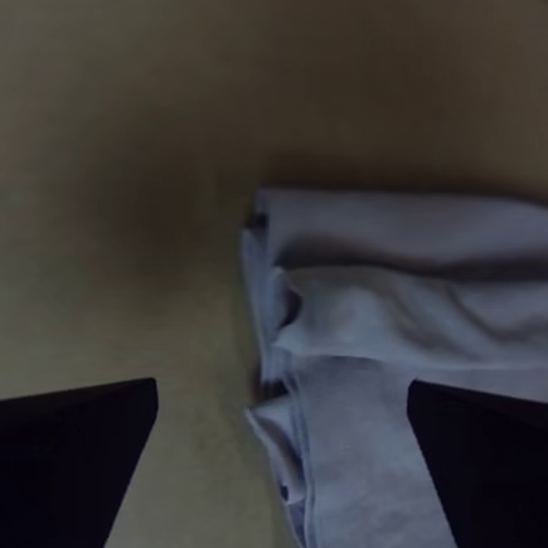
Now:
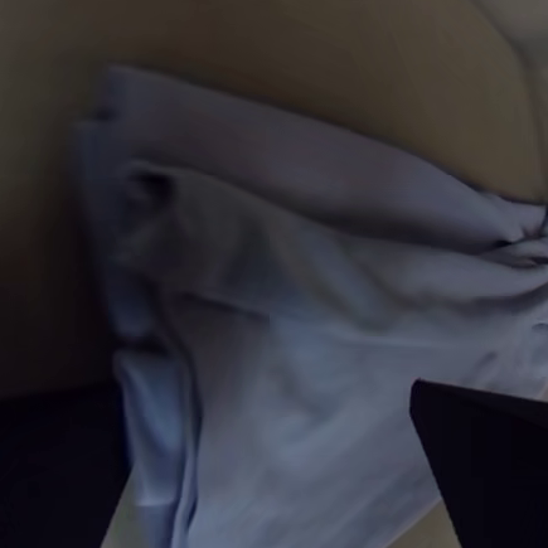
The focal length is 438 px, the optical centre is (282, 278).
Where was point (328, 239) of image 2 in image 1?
[444, 289]
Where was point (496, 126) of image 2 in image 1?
out of view
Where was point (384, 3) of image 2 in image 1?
[478, 46]
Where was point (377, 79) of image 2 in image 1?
[480, 129]
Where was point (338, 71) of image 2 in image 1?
[443, 133]
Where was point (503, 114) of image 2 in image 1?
out of view
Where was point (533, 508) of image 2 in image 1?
on the gripper
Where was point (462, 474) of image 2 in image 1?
on the gripper
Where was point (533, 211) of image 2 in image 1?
out of view
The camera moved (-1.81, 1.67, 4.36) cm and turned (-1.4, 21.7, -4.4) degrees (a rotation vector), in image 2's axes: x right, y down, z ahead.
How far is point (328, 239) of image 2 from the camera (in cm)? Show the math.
In image 1: (444, 289)
Lens distortion: too large to triangulate
Depth by eye ≈ 15.7 cm
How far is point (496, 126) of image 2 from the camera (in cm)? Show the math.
In image 1: out of view, so can't triangulate
Depth by eye ≈ 35.3 cm
